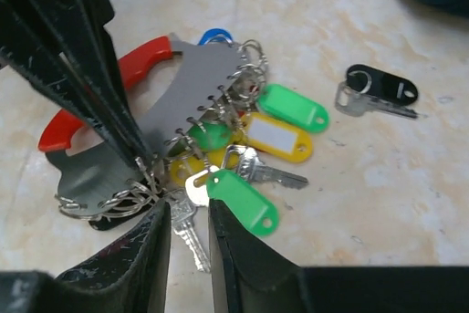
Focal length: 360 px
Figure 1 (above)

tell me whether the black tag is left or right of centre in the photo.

right

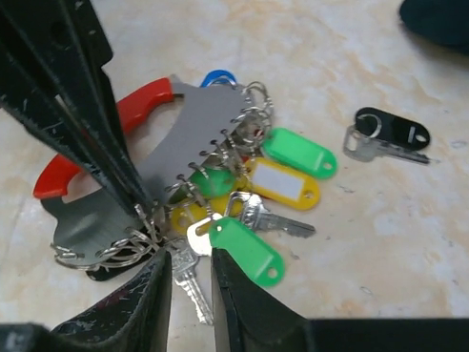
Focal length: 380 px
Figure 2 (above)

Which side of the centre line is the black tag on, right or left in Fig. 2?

right

